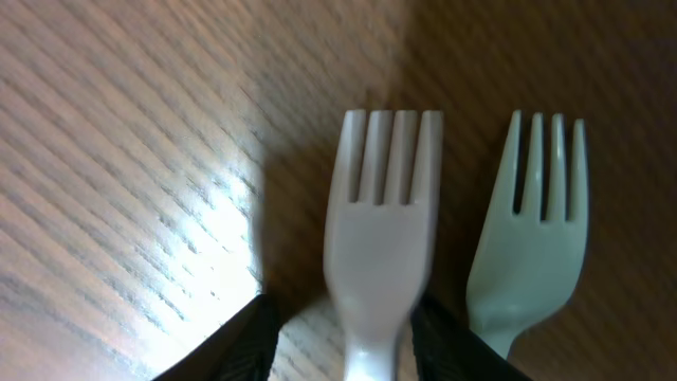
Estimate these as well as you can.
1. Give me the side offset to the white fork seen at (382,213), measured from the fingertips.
0.010 m right
